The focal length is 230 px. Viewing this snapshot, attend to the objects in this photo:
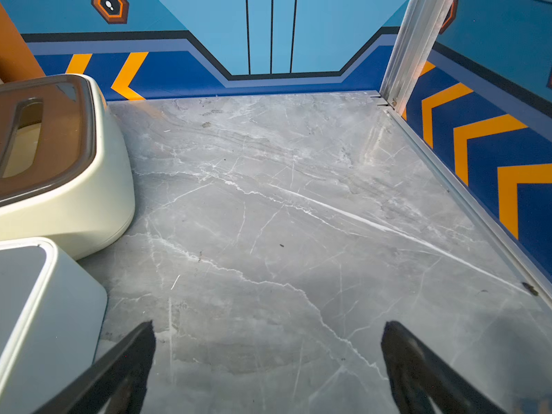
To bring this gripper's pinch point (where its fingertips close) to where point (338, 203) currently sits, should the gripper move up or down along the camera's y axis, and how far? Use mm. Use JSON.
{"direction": "up", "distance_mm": 53}

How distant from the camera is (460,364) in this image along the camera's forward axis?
159 millimetres

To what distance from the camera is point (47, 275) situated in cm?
12.4

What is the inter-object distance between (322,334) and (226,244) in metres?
0.102

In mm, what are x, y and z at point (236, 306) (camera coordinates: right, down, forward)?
(-30, 69, 174)

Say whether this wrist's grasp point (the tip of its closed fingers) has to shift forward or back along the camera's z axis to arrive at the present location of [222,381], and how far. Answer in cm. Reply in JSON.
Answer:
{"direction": "forward", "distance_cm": 4.9}

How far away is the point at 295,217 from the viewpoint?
0.229 metres

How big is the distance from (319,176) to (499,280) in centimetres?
17.6

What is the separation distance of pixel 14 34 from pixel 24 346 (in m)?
0.435

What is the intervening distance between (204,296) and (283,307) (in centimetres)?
6.1

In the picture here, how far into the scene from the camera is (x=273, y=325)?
0.168 metres

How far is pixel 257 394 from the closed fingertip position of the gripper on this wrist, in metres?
0.074

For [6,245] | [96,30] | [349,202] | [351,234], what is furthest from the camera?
[96,30]

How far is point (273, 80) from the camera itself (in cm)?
41.4

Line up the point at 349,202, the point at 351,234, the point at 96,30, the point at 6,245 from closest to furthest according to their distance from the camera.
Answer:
the point at 6,245
the point at 351,234
the point at 349,202
the point at 96,30

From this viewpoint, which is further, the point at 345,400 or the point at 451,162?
the point at 451,162

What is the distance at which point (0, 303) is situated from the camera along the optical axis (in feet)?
0.376

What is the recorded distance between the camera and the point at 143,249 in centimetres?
20.0

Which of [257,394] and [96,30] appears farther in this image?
[96,30]

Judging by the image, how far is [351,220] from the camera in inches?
9.08

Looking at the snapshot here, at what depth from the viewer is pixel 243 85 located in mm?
410

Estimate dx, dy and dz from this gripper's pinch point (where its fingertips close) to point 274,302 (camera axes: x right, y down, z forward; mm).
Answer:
(1, 19, 81)

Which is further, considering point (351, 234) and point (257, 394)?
point (351, 234)

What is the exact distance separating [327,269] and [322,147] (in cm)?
16.5

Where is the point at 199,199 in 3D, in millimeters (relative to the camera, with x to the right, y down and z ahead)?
(-79, -7, 238)

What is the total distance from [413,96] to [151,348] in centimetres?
50.4

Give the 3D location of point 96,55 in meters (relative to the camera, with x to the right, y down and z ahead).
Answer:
(-0.276, -0.218, 0.344)
